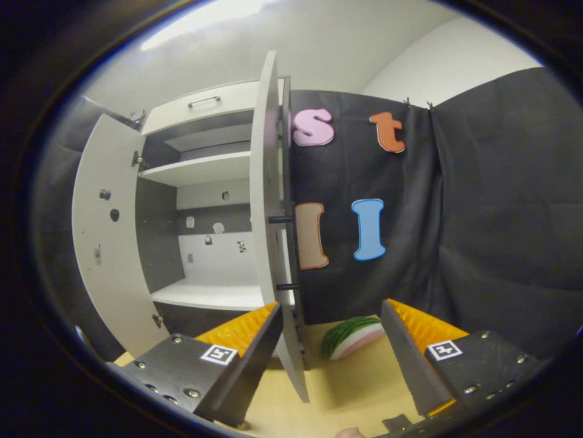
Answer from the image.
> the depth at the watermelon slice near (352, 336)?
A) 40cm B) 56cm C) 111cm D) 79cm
B) 56cm
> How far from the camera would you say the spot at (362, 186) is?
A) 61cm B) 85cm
B) 85cm
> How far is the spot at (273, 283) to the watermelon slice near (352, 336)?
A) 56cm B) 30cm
A) 56cm
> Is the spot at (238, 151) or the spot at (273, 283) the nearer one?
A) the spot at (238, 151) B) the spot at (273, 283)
B) the spot at (273, 283)
